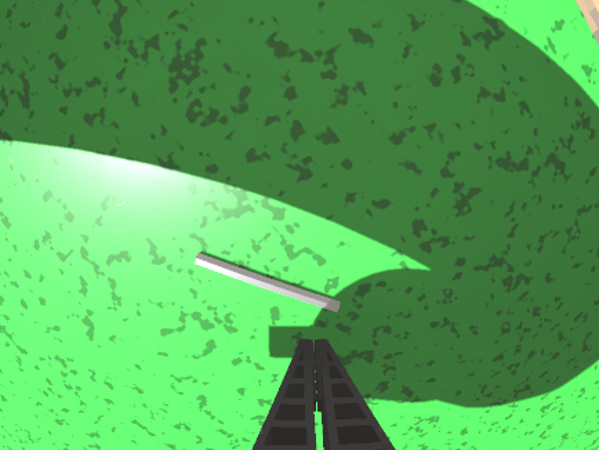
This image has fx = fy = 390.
1. What's the depth of the spot at (x=109, y=20) in this frame? A rough figure will do.
11 centimetres
2. The spot at (x=467, y=334) is how far from the spot at (x=365, y=388)? A rough figure will do.
5 centimetres
3. In this picture, how far from the camera is the spot at (x=135, y=418)? A rough figure will do.
18 centimetres
4. What's the distance from my viewpoint to the spot at (x=467, y=334)? A rough figure will do.
16 centimetres
5. Kindly provide the distance between the spot at (x=116, y=166) and the spot at (x=233, y=334). A rough figure will do.
8 centimetres
6. Which of the two, the spot at (x=116, y=166) or the spot at (x=365, y=388), is further from the camera?
the spot at (x=365, y=388)
